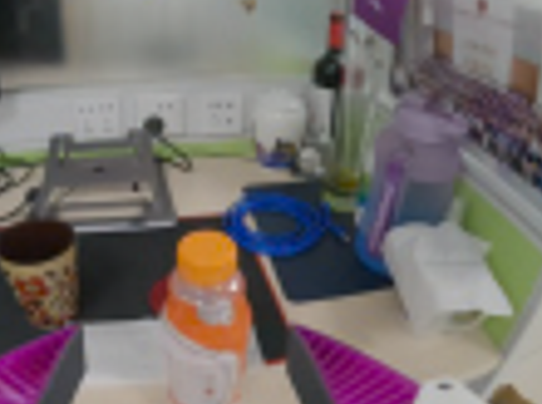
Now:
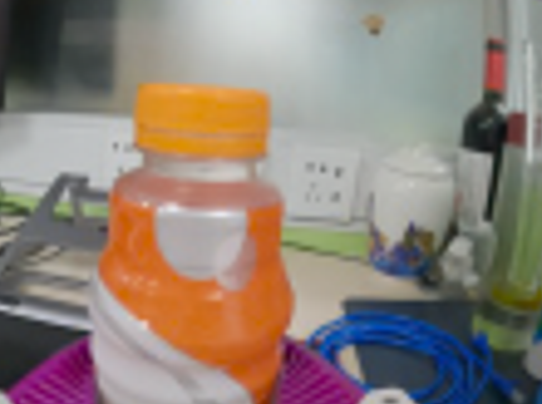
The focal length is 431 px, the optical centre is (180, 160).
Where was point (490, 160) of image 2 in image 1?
[331, 94]
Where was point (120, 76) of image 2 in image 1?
[74, 58]
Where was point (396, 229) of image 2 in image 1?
[270, 142]
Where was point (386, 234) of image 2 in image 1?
[265, 145]
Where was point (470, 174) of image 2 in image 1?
[317, 104]
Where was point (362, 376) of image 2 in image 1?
[256, 230]
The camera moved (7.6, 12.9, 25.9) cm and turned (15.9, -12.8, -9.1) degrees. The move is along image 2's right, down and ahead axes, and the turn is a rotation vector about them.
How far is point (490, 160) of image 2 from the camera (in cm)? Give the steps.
Match in image 1: (331, 94)
Lens distortion: too large to triangulate
Depth by eye ≈ 38.1 cm
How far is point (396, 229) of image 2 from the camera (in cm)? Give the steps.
Match in image 1: (270, 142)
Lens distortion: too large to triangulate
Depth by eye ≈ 40.4 cm
